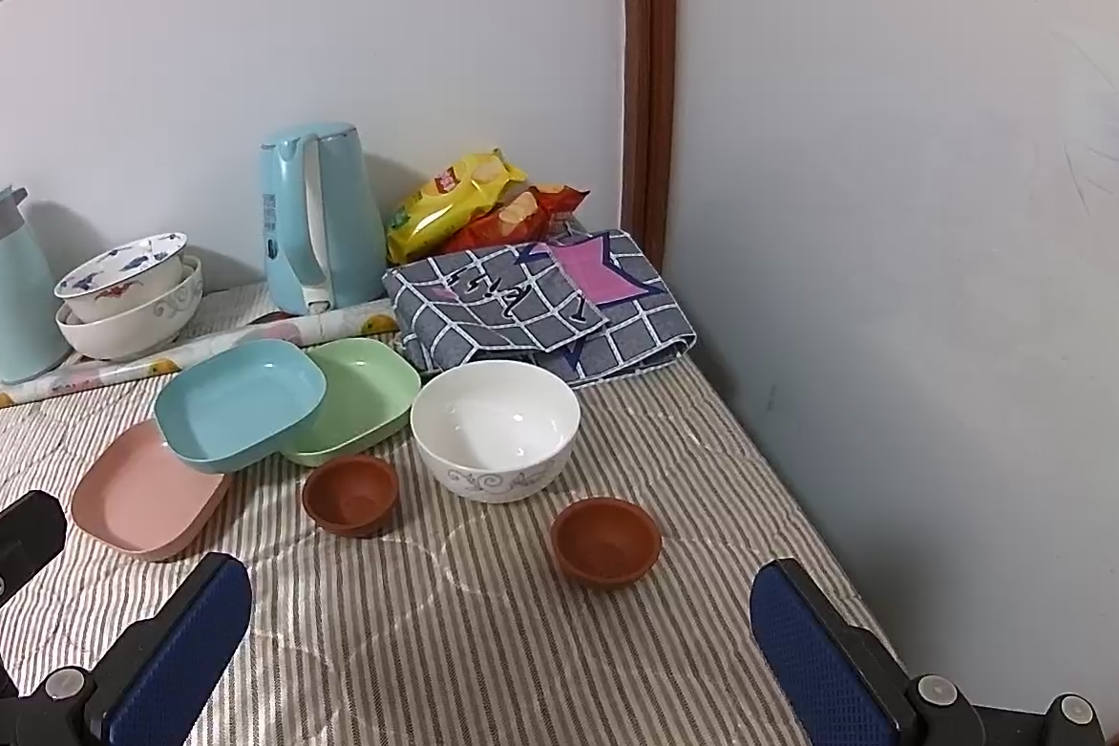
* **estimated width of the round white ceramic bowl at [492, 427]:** 0.118 m
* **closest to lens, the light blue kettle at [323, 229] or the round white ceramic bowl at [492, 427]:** The round white ceramic bowl
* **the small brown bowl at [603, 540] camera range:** 0.383 m
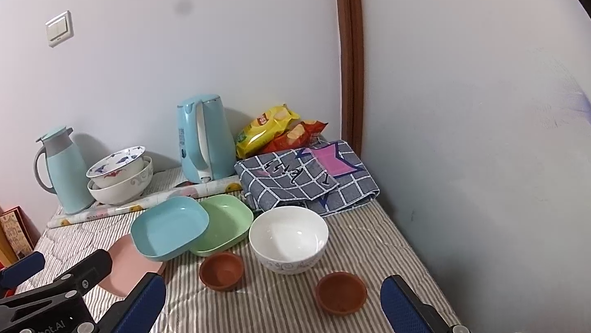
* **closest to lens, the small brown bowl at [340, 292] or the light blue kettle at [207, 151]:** The small brown bowl
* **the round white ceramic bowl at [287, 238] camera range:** 0.425 m
